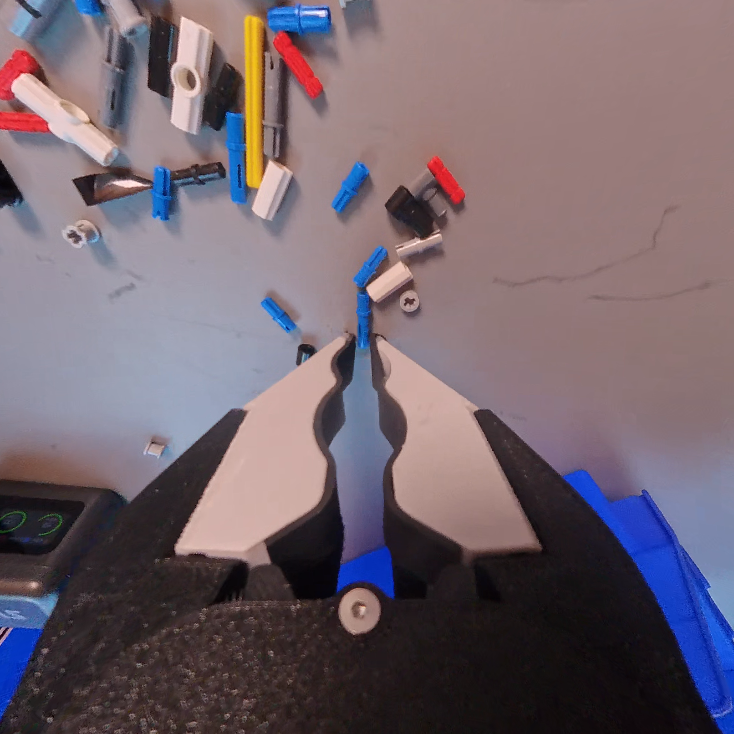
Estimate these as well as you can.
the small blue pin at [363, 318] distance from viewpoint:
14.4 cm
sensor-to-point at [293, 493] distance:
7.3 cm
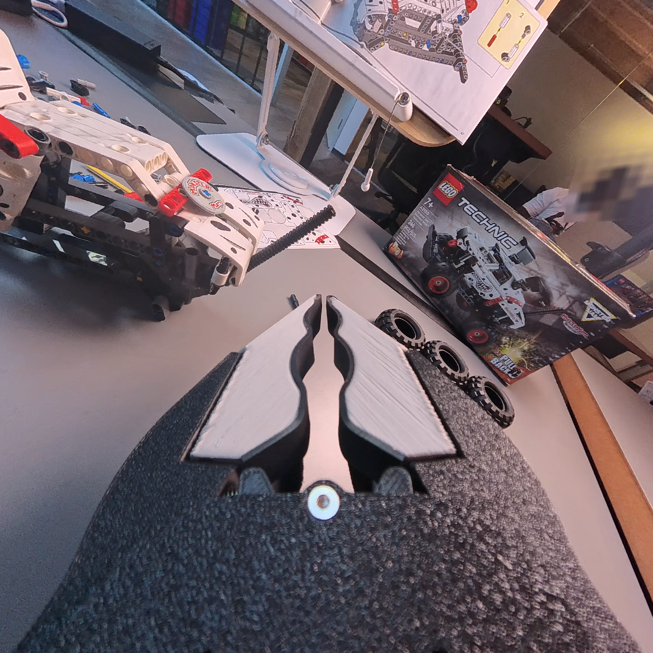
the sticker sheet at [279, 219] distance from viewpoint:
33.4 cm
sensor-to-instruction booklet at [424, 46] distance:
28.0 cm
